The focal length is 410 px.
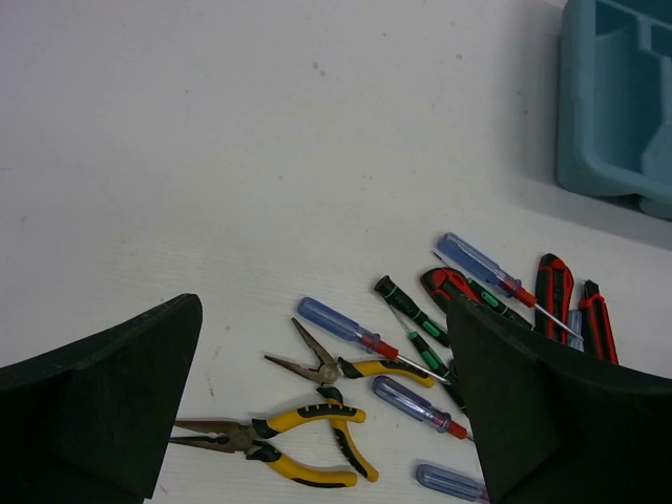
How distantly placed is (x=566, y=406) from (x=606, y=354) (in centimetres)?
45.0

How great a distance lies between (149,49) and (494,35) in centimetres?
40.9

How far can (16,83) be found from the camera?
1.164ft

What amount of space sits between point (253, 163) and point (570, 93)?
339 mm

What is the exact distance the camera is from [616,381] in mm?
68

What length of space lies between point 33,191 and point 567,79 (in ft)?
1.75

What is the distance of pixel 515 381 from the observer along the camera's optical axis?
0.305 ft

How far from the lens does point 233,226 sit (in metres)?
0.38

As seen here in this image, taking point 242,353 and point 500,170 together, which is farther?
point 500,170

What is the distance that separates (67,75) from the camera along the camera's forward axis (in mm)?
368

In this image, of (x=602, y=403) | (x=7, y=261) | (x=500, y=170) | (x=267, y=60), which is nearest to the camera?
(x=602, y=403)

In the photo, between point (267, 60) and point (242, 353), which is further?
point (267, 60)

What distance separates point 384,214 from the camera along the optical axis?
1.385 ft

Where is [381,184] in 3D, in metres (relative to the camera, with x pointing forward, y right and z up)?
(0.429, 0.045, 0.077)

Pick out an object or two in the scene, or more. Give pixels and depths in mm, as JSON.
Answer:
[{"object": "pliers", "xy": [302, 418], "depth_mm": 340}]

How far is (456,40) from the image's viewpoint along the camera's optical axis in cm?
49.9

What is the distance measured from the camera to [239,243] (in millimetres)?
377

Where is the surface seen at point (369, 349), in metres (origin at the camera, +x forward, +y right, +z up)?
(0.380, 0.028, -0.085)
